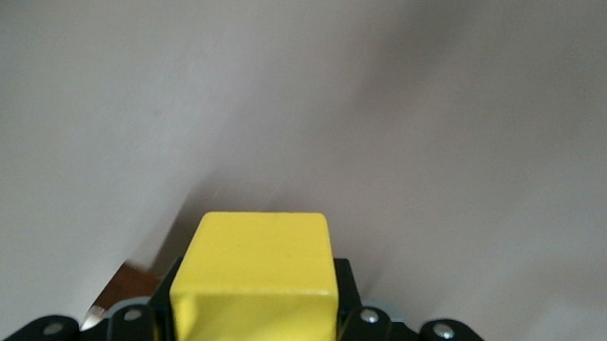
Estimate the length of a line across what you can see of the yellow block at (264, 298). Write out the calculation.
True size ≈ 4.8 cm
Opposite edges: (170, 298), (337, 298)
Size in pixels = 337 - 170 = 167 px
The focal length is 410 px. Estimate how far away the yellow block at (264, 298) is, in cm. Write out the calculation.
Distance from the camera = focal length * true size / size in pixels = 410 * 4.8 / 167 = 11.8 cm
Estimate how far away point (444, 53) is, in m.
0.465
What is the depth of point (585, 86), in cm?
47.2
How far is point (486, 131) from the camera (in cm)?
48.6
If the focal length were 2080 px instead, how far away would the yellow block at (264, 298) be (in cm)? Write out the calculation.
Distance from the camera = focal length * true size / size in pixels = 2080 * 4.8 / 167 = 59.8 cm
